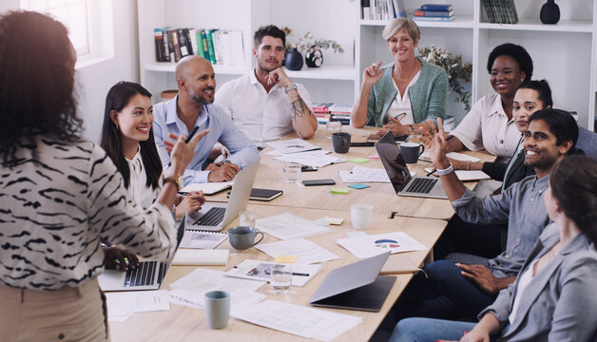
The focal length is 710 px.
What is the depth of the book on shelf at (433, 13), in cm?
501.2
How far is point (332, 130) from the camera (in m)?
4.22
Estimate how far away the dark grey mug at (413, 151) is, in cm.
370.3
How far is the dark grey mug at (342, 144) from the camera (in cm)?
386.3
